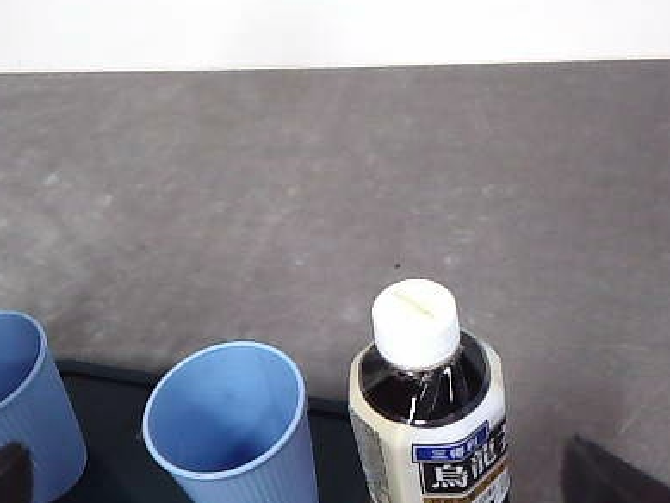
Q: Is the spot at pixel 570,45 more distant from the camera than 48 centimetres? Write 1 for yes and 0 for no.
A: 1
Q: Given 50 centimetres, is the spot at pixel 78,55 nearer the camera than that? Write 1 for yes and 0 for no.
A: 0
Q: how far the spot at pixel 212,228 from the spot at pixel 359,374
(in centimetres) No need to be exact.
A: 37
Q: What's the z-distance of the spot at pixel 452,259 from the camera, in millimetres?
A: 585
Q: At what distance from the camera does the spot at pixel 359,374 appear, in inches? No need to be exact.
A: 12
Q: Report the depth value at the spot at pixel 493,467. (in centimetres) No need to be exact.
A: 31
